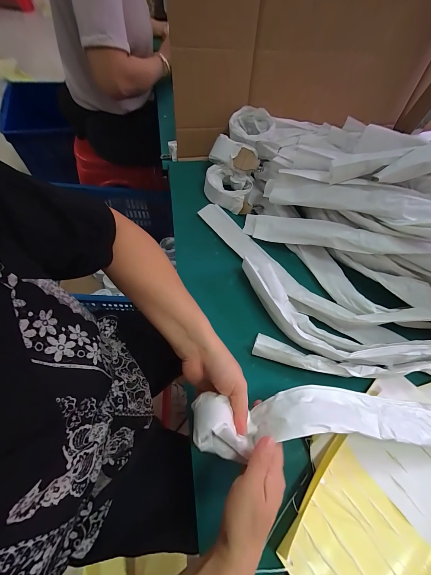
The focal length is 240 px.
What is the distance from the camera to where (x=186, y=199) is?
0.57 m

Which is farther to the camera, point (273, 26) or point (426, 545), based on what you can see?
point (273, 26)

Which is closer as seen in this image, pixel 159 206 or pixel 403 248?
pixel 403 248

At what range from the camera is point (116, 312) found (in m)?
0.52

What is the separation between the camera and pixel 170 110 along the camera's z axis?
0.68m

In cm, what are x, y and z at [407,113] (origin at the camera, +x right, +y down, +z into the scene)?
(47.9, -43.4, 61.3)

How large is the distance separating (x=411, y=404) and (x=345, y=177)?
1.248ft

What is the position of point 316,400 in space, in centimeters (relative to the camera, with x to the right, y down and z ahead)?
(12.6, 14.1, 30.5)

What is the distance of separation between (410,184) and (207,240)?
0.38 meters

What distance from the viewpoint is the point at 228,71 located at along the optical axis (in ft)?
2.18

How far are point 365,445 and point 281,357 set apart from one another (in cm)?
17.6

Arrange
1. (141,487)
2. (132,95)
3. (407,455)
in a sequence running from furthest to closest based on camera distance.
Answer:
(132,95) > (141,487) > (407,455)

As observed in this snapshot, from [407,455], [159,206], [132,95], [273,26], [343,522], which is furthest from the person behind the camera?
[159,206]

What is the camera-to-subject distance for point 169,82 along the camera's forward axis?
2.033 feet

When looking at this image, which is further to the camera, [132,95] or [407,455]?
[132,95]

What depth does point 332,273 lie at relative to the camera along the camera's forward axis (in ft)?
1.60

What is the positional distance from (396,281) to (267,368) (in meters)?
0.30

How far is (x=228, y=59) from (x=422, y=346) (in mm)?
730

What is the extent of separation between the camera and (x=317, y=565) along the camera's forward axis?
300 mm

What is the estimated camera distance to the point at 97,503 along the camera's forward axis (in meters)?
0.37

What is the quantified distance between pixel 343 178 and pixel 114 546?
0.72 metres

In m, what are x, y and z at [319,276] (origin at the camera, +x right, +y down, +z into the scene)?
(0.208, -0.021, 0.488)

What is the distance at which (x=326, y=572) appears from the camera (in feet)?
0.97
